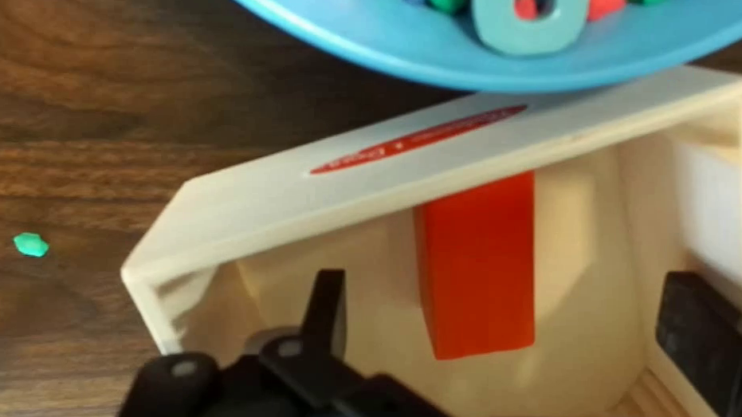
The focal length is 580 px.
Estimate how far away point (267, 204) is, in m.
0.12
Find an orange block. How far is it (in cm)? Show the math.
Location: (483, 265)
Endpoints: (420, 273), (534, 261)
Size in the image = √((534 - 420)² + (273 - 261)²) = 115 px
Real size ≈ 3.1 cm
Distance = focal length · real size / size in the image = 580 · 3.1 / 115 = 15.6 cm
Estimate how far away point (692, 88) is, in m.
0.12
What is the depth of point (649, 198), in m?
0.17
